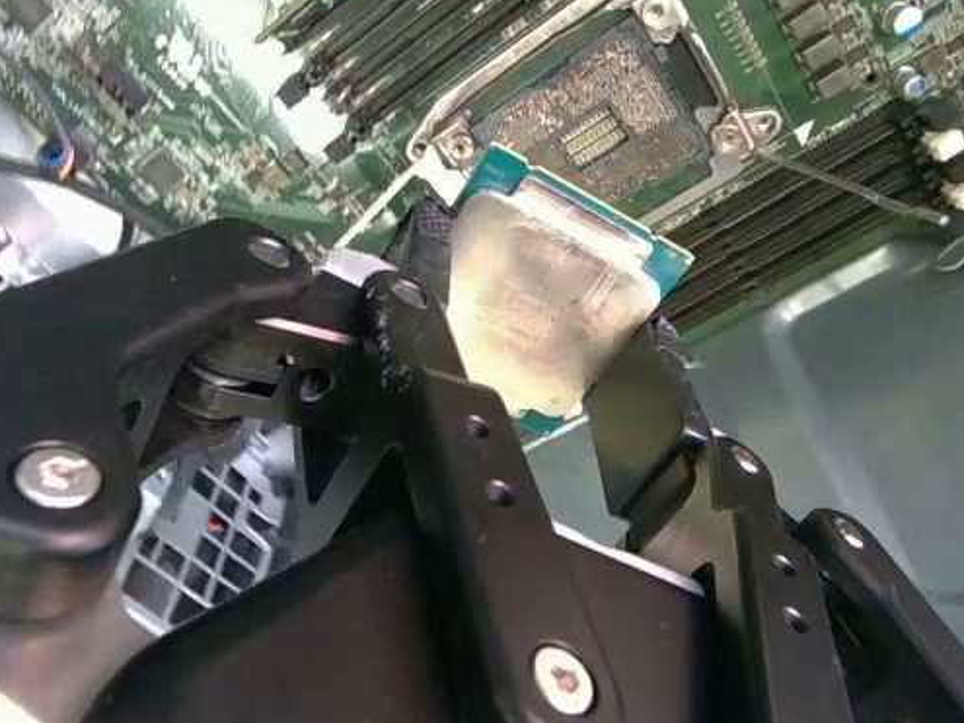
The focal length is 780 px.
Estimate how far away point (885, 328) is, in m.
0.246
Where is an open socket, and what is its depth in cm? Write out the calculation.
Pixel: (596, 108)
Opposite edges: (538, 23), (625, 195)
Size in pixels = sqrt((625 - 538)**2 + (195 - 23)**2) = 193 px
Real size ~ 6.0 cm
Depth = focal length * real size / size in pixels = 780 * 6.0 / 193 = 24.2 cm
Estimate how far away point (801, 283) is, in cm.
27.3
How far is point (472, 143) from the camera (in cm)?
23.9
